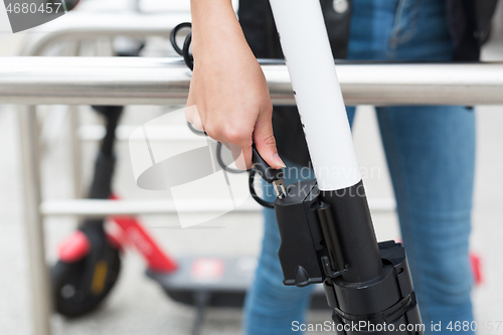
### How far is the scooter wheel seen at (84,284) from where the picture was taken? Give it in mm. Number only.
1855

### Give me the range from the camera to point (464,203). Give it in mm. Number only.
1253

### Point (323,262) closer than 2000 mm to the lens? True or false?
true

